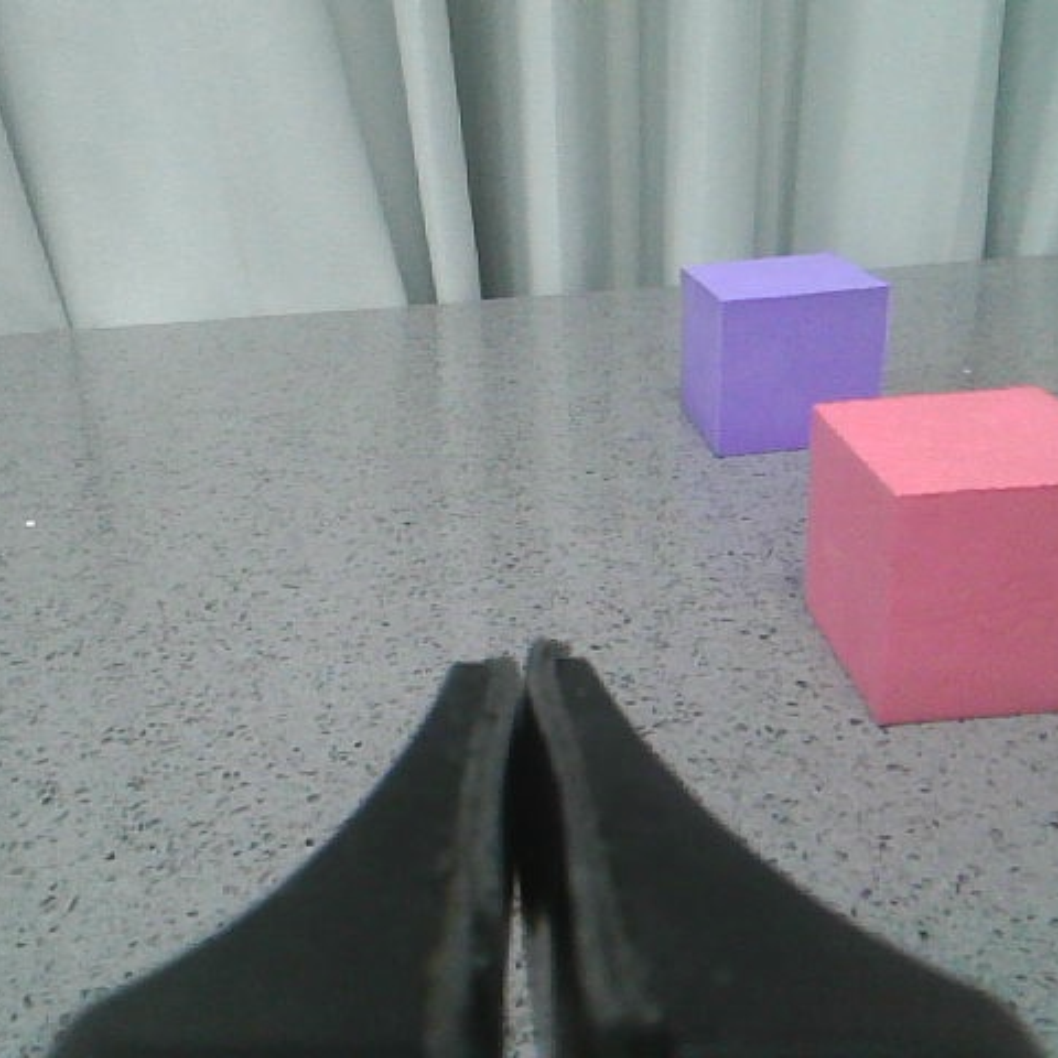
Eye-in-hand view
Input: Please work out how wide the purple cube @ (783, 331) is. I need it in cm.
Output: 7.5
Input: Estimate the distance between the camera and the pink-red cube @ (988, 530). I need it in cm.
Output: 23.2
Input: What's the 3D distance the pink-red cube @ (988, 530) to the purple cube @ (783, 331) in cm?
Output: 16.6
